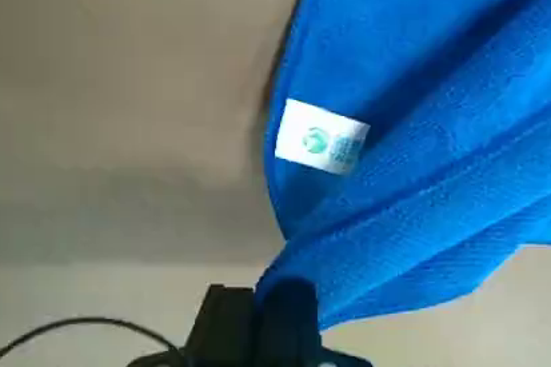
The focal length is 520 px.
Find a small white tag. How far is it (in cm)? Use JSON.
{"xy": [319, 139], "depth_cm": 18.7}
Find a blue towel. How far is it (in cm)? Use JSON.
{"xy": [508, 8], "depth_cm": 18.3}
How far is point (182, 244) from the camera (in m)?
0.206
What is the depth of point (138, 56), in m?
0.160
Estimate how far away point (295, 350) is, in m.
0.111
